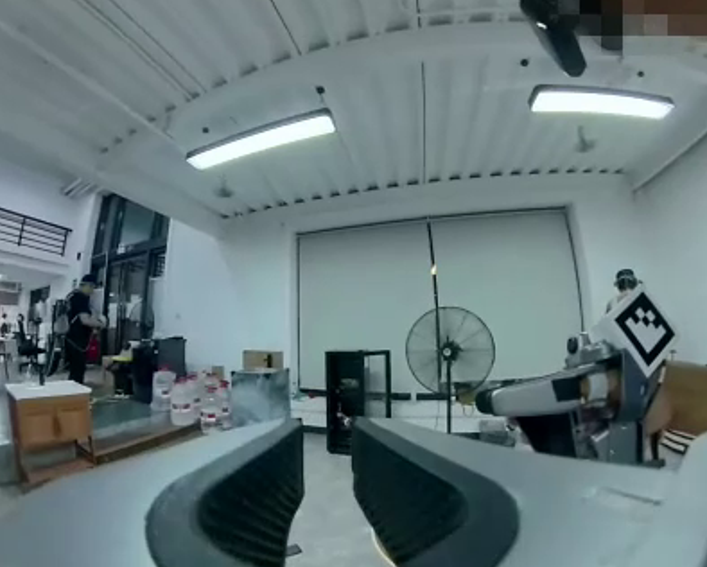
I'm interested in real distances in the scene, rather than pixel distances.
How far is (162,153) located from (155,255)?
109.72 inches

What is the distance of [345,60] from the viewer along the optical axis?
1.339 metres

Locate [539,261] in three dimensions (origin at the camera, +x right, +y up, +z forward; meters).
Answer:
(2.275, 0.283, 2.994)

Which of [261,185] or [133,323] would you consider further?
[133,323]

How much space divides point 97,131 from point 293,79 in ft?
5.949

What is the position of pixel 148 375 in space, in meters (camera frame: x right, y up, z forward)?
(-2.647, -1.200, 2.827)

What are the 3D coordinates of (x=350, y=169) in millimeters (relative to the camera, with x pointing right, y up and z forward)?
(-18, 1226, 2784)

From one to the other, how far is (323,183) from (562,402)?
3.188 m

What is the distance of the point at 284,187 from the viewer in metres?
3.037

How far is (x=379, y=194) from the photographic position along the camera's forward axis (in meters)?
3.271

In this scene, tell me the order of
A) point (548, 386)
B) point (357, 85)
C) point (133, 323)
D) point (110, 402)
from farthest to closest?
point (133, 323) → point (110, 402) → point (357, 85) → point (548, 386)

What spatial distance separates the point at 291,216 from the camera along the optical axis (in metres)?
3.492

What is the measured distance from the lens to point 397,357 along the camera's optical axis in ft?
10.470

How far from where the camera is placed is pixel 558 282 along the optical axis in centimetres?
290.0

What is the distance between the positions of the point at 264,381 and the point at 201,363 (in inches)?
60.07

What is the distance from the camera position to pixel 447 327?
2.432 m

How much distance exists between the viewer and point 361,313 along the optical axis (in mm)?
3369

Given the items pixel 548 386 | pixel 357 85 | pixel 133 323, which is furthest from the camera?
pixel 133 323

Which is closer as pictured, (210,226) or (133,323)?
(210,226)

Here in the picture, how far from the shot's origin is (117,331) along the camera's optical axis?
161.99 inches

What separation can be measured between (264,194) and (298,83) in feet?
6.203

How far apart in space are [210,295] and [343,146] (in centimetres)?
282.1

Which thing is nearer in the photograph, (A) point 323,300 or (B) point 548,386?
(B) point 548,386
